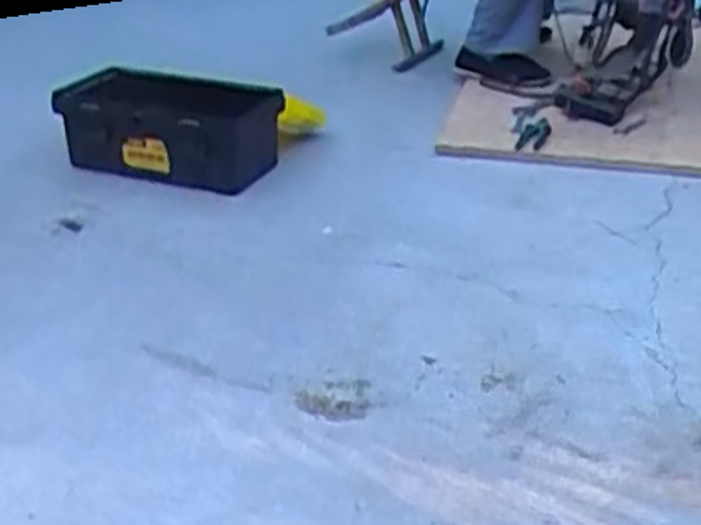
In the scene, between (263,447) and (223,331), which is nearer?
(263,447)

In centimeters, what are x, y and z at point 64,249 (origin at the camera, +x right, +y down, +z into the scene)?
(-46.9, -2.1, 160.2)

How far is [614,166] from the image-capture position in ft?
5.609

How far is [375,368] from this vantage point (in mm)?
1338

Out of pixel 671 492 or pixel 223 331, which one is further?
pixel 223 331

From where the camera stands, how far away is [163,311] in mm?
1515

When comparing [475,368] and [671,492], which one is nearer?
[671,492]

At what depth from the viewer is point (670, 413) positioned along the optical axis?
1261 mm

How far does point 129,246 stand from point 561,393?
30.13 inches

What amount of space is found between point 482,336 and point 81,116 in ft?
2.840

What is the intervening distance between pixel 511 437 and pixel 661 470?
0.186 m

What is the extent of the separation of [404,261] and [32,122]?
78.3 centimetres

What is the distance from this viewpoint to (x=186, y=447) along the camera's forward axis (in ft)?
3.900

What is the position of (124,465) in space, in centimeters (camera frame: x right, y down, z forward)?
(-26.5, 23.8, 114.3)

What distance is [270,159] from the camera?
177.9 cm

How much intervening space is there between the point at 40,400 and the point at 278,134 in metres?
0.716

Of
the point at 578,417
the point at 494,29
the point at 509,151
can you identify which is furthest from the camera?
the point at 494,29

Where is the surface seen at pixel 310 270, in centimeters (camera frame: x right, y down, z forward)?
(-6.5, 1.2, 157.3)

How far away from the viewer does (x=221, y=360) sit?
1.364 m

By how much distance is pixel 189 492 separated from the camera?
3.652ft

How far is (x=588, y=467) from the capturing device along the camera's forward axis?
3.821ft

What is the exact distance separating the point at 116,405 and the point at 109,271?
38.6cm

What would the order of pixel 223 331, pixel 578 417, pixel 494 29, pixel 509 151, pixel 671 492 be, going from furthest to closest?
pixel 494 29 → pixel 509 151 → pixel 223 331 → pixel 578 417 → pixel 671 492
